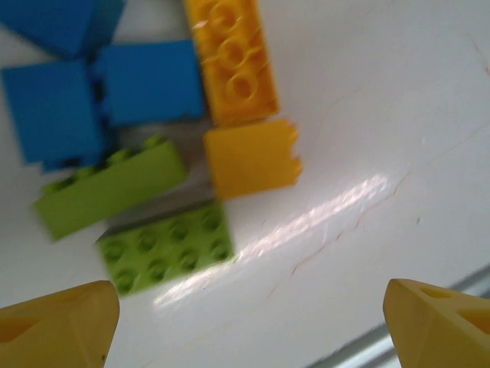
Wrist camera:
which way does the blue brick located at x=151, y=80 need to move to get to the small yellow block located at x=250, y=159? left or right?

Right.

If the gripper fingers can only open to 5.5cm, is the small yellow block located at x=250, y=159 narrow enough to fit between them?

Yes.

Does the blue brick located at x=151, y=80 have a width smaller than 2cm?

No.

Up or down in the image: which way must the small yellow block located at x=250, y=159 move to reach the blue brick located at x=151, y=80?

Up.

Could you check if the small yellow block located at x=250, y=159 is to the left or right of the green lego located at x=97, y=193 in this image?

Right.

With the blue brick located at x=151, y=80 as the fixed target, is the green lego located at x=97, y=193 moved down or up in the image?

Up.

